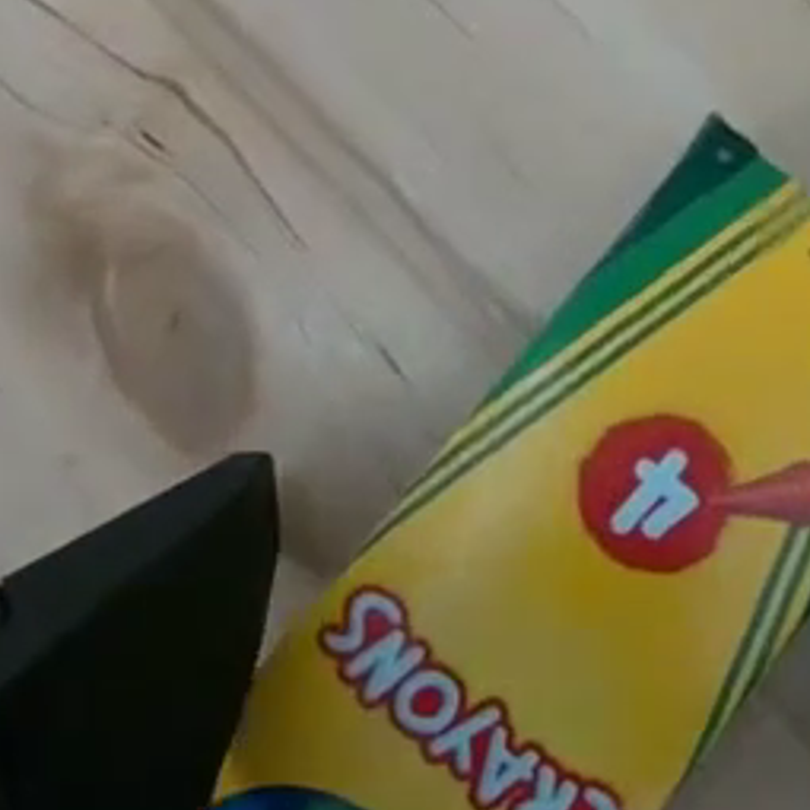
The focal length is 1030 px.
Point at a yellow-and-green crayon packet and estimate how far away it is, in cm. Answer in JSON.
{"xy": [513, 675], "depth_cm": 9.2}
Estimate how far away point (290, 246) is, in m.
0.125
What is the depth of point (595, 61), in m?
0.119
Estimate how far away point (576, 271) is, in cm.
11.6
